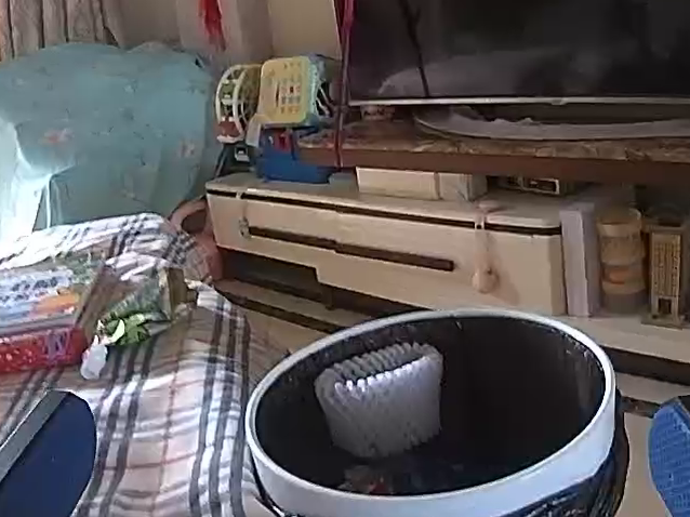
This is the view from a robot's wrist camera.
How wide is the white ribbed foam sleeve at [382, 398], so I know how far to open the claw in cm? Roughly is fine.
Roughly 8 cm.
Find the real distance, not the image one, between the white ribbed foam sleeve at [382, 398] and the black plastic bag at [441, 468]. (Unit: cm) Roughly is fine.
Roughly 6 cm.
